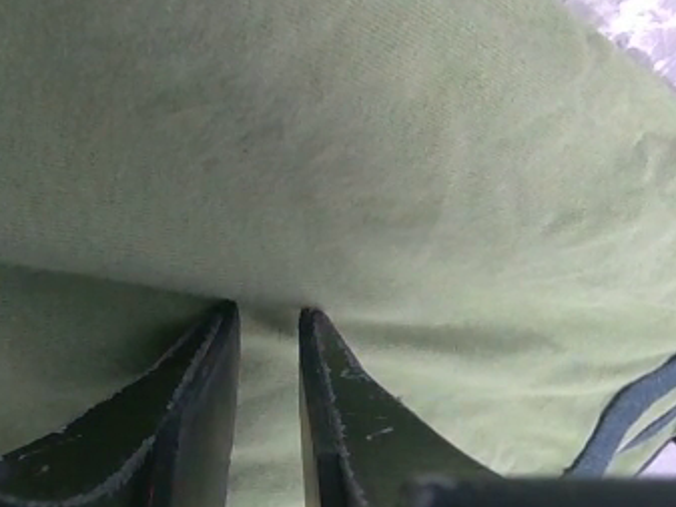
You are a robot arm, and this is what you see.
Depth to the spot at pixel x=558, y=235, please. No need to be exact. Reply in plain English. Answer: From the lens, the spot at pixel x=558, y=235 is about 18 cm away.
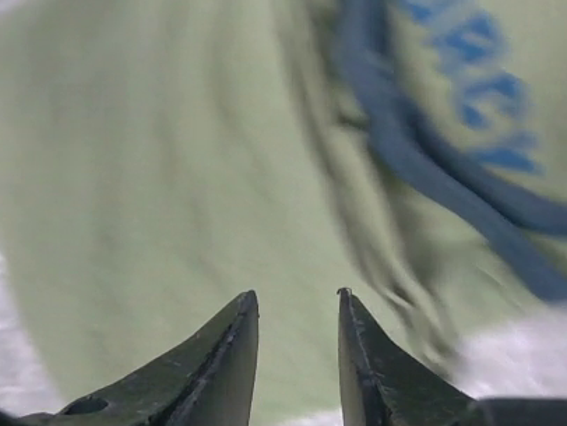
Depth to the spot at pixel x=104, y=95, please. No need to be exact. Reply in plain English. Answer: From the lens, the spot at pixel x=104, y=95 is about 28 cm away.
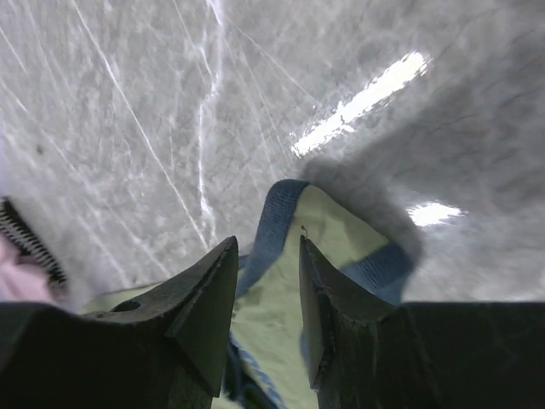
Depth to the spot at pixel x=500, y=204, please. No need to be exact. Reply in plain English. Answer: From the lens, the spot at pixel x=500, y=204 is about 13 cm away.
